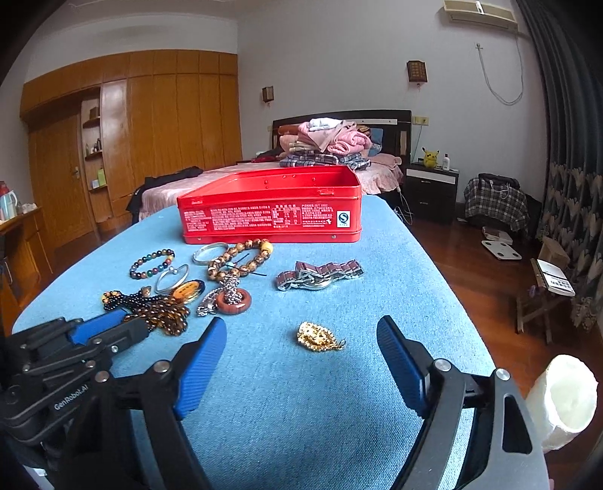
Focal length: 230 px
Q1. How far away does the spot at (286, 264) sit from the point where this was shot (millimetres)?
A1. The camera is 238 mm from the spot at (286, 264).

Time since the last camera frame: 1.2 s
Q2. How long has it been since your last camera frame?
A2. 1.2 seconds

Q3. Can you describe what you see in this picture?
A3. A bedroom with a blue-covered surface in front holding beaded bracelets, other jewelry and a red box, with black and blue grippers nearby and a bed and wooden wardrobe behind.

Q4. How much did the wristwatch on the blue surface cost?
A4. I can't tell the watch's price from a photo.

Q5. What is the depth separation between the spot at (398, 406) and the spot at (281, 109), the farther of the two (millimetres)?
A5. Just about 2743 mm.

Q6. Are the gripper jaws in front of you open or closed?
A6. Open

